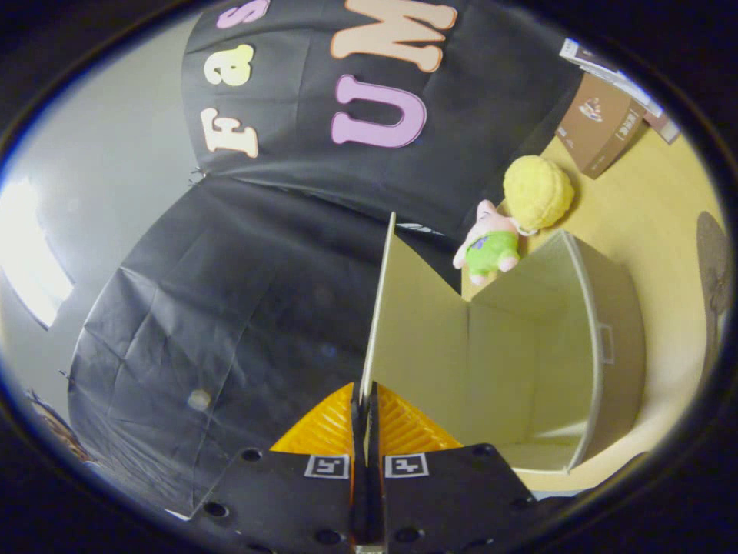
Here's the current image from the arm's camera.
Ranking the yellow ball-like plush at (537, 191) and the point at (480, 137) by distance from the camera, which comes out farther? point at (480, 137)
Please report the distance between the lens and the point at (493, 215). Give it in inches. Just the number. 22.1
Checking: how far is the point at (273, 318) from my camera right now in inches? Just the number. 27.4
